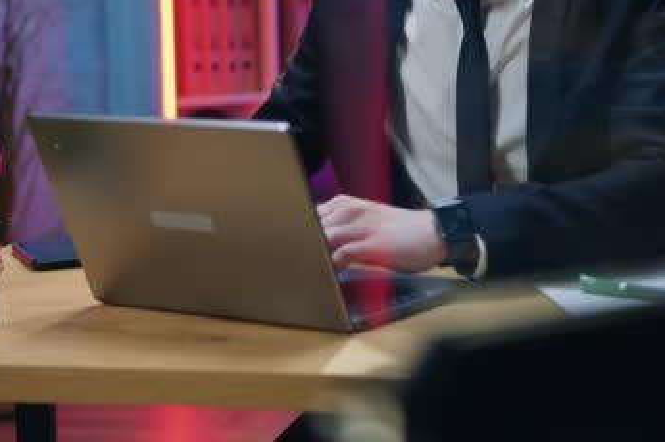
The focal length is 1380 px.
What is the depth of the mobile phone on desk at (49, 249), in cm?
166.2
